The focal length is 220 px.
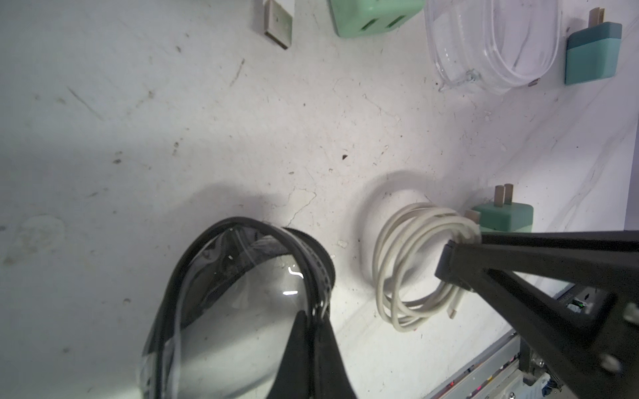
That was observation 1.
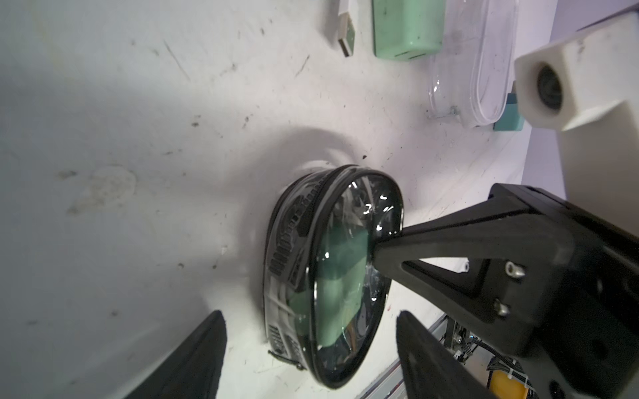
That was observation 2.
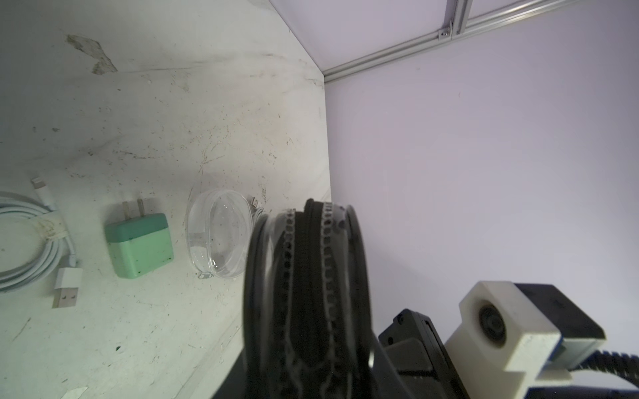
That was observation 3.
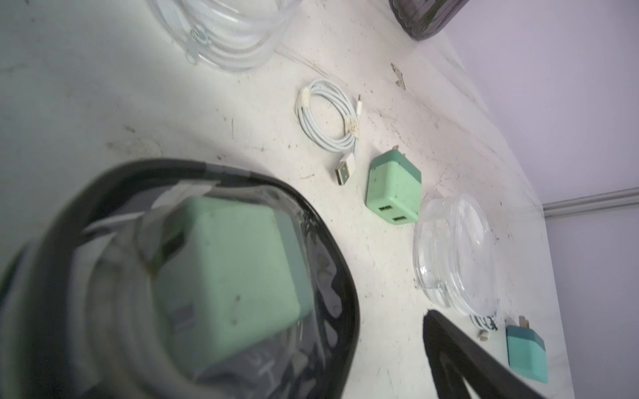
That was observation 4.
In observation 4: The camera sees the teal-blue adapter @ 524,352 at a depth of 26.2 cm.
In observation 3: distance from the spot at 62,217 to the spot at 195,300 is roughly 14.7 cm
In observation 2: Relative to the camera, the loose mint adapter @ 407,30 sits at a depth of 11.8 cm.
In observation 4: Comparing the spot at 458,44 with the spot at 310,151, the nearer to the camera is the spot at 310,151.
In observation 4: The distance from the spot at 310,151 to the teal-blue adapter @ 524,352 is 33.7 cm.
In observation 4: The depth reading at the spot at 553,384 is 30.9 cm.
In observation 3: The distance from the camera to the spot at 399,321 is 19.3 cm.
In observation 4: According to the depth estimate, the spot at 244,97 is 13.6 cm from the camera.
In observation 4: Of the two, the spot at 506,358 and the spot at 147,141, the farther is the spot at 506,358.
